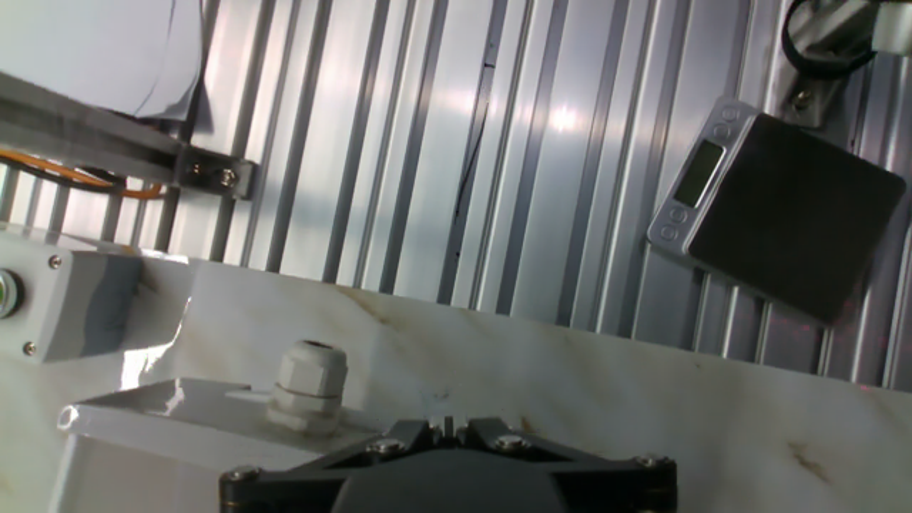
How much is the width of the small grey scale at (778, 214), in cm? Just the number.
12.4
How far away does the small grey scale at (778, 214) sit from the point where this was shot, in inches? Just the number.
15.8
